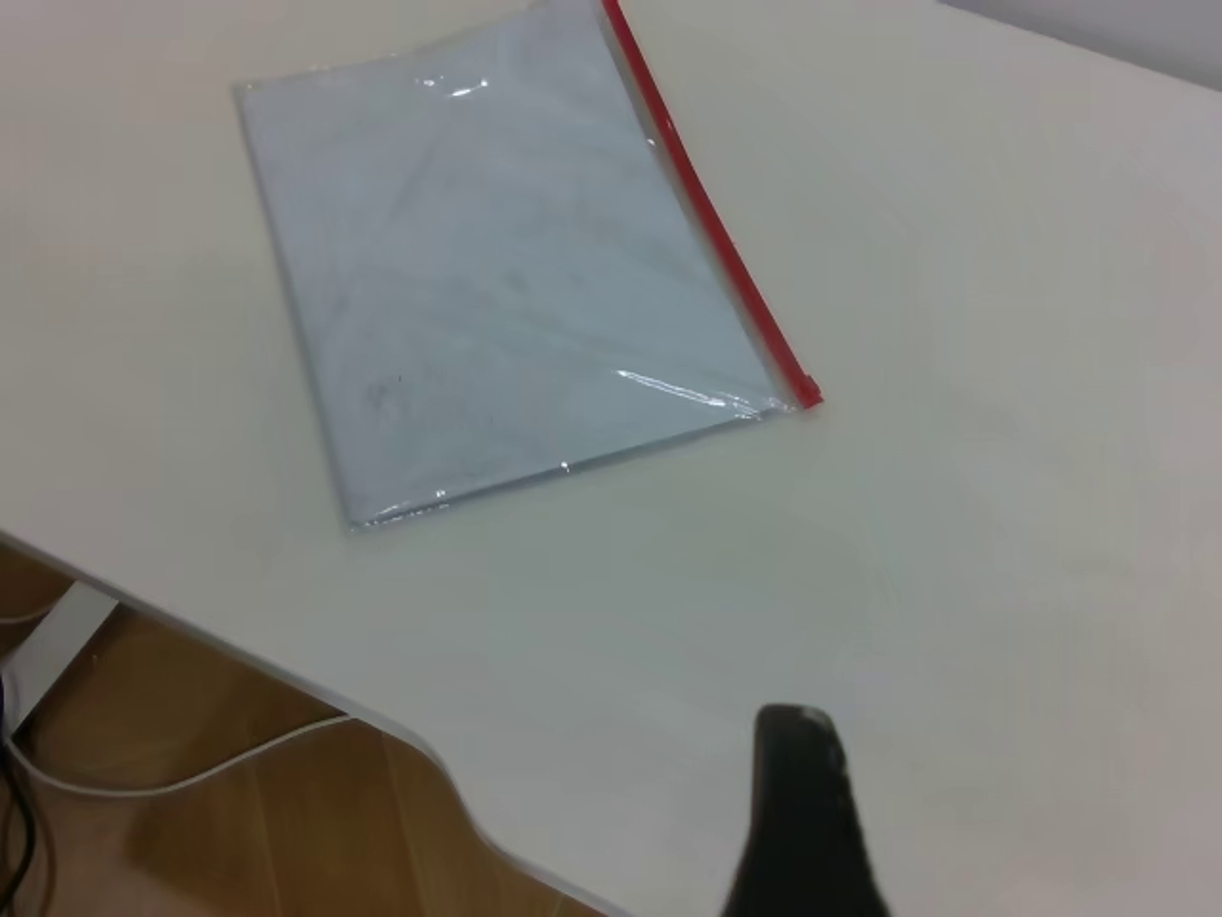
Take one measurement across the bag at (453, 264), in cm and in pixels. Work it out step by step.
Physical span ≈ 23.0 cm
Edge pixels: (290, 309), (705, 196)
Span in the image = √((705 - 290)² + (309 - 196)²) = 430 px
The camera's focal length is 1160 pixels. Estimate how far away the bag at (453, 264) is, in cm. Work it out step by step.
Distance from the camera = focal length × physical span / span in the image = 1160 × 23.0 / 430 = 62.0 cm
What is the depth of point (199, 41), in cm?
70.5
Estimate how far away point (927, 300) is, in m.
0.607
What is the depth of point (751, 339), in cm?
59.0
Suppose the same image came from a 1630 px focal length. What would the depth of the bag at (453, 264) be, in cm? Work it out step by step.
Distance from the camera = focal length × physical span / span in the image = 1630 × 23.0 / 430 = 87.2 cm
